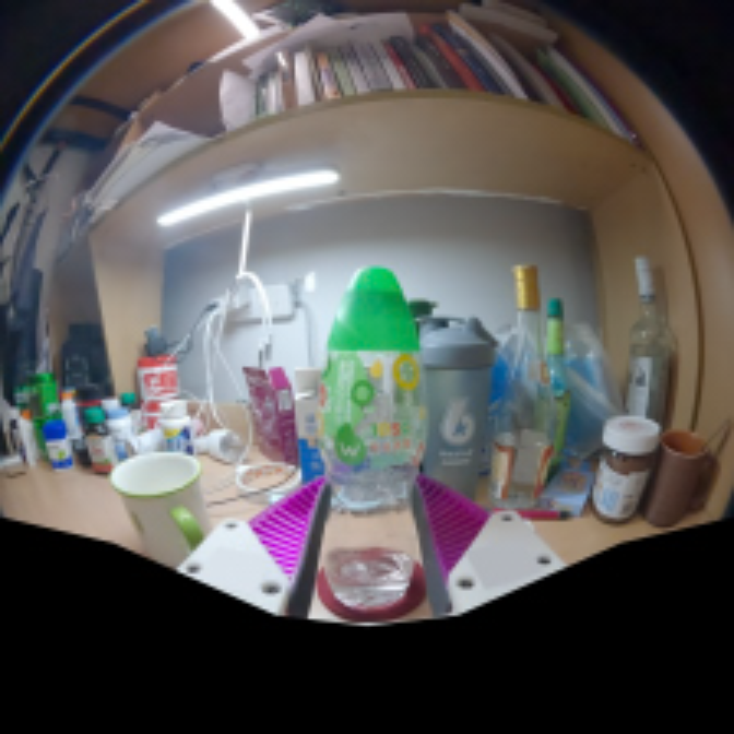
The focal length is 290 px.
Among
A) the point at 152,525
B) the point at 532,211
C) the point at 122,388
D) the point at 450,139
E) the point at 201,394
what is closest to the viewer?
the point at 152,525

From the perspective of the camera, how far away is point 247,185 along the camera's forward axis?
30.8 centimetres

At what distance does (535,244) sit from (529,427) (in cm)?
45.5

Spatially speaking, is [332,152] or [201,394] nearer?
[332,152]

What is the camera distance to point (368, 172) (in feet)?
1.15

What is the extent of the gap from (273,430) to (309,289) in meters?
0.33

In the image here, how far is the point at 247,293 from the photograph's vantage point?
1.953ft

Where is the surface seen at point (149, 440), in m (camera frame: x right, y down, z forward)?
(-0.370, 0.127, 0.367)

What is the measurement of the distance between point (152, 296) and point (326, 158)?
0.53 metres

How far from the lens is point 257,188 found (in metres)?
0.30

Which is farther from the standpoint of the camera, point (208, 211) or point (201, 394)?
point (201, 394)

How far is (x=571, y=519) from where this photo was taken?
8.63 inches

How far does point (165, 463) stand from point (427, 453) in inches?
11.36

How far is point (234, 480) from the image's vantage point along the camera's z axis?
1.212 feet

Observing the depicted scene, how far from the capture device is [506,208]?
0.51 metres

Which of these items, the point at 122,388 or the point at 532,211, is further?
the point at 532,211

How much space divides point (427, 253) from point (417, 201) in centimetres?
12.7

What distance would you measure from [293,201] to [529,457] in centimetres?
52.4

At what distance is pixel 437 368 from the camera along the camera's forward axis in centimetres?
28.6

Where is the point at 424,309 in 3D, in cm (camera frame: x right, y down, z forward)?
(7.4, -7.3, 36.3)

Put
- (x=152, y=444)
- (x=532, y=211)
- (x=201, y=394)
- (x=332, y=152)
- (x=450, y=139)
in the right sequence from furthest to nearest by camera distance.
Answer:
1. (x=201, y=394)
2. (x=532, y=211)
3. (x=152, y=444)
4. (x=332, y=152)
5. (x=450, y=139)

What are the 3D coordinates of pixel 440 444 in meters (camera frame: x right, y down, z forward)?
(0.079, 0.084, 0.293)

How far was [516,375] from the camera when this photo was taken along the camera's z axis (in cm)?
28.3
